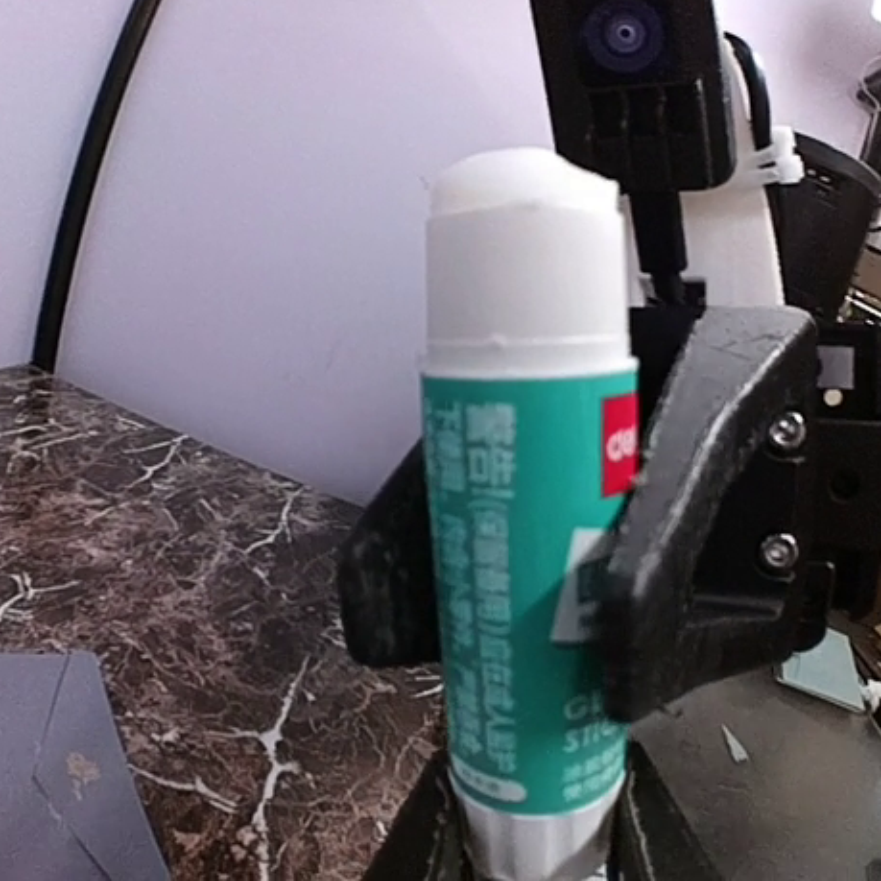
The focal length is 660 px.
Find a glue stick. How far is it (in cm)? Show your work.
Pixel: (528, 363)
Endpoints: (432, 517), (616, 512)
Size in the image = √((616 - 432)² + (517 - 512)²) = 184 px
Physical size ≈ 1.9 cm
Depth = focal length · physical size / size in the image = 660 · 1.9 / 184 = 6.8 cm
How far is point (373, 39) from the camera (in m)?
0.729
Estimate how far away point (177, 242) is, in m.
0.795
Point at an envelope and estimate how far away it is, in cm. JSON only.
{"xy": [47, 803], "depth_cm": 24.3}
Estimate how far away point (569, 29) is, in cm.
11.7
